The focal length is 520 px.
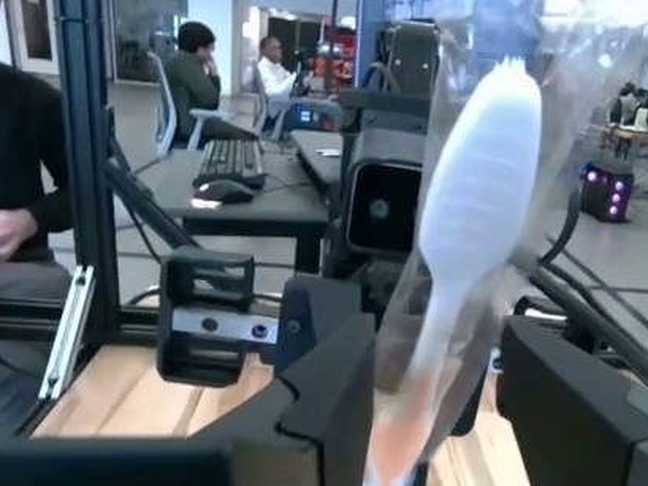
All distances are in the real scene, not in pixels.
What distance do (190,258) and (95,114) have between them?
44.9 cm

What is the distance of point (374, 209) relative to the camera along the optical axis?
218mm

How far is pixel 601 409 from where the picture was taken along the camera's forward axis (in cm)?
6.2

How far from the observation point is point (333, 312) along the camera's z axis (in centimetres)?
19.5

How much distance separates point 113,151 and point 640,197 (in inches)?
222.28

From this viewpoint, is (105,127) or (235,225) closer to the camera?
(105,127)

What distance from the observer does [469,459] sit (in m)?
0.52

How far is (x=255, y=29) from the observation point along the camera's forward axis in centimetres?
482.8

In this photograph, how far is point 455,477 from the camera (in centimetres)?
49.4

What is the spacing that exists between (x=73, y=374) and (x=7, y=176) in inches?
27.13

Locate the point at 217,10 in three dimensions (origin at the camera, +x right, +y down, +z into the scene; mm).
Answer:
(-960, -2156, 4931)

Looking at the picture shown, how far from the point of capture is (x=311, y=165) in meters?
1.20

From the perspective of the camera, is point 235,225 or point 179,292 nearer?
point 179,292

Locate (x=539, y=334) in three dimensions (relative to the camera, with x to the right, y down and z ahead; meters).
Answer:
(0.040, 0.017, 0.090)

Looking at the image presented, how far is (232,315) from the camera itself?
0.704 ft

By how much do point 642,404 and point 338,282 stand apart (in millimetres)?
141

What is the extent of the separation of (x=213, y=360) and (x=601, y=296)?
11.164ft

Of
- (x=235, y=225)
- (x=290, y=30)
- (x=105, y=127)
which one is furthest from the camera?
(x=290, y=30)

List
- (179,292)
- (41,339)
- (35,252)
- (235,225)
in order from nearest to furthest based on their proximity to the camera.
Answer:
(179,292) < (41,339) < (235,225) < (35,252)

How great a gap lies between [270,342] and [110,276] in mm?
501

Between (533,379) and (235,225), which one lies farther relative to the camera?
(235,225)

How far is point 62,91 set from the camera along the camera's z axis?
586 mm

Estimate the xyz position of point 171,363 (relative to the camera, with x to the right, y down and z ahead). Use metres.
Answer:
(-0.061, 0.050, 0.221)
